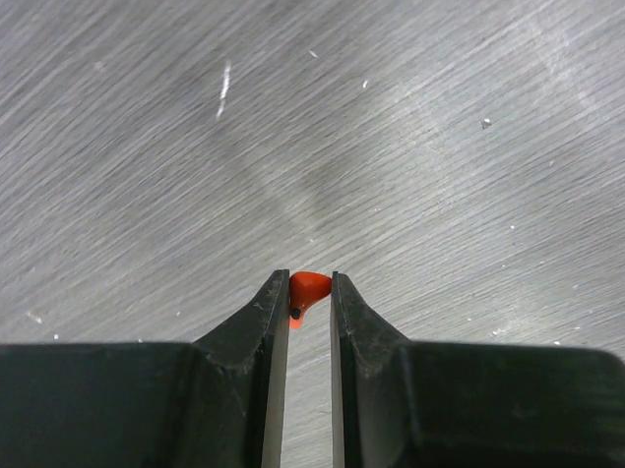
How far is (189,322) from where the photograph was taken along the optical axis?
225 millimetres

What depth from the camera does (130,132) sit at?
17.9cm

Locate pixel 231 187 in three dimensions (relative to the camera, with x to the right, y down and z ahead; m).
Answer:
(-0.039, -0.023, 0.186)

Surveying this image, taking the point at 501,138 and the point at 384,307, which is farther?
the point at 384,307

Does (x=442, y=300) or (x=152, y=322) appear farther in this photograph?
(x=152, y=322)

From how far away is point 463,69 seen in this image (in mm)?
155

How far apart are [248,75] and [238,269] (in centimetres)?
9.8

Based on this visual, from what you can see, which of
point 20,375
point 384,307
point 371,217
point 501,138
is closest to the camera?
point 20,375

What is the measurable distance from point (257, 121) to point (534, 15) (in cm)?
11.7

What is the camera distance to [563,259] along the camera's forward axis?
18.6 cm

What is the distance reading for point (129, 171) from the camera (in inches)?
7.38

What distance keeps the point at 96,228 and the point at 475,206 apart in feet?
0.631

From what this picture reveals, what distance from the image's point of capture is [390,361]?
0.041m

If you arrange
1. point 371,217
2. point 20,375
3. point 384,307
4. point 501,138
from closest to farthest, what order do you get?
point 20,375 < point 501,138 < point 371,217 < point 384,307

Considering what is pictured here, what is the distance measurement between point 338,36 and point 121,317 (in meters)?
0.194

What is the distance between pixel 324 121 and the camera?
0.554 feet

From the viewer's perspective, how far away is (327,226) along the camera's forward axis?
19.1 centimetres

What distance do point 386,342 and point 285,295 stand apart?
0.045m

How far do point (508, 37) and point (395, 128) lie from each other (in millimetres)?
54

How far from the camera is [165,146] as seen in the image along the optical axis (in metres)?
0.180

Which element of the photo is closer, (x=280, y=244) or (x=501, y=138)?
(x=501, y=138)

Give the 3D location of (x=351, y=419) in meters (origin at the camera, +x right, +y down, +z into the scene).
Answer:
(0.006, 0.029, 0.061)

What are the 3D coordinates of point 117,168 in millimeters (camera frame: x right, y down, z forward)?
(-95, -32, 187)
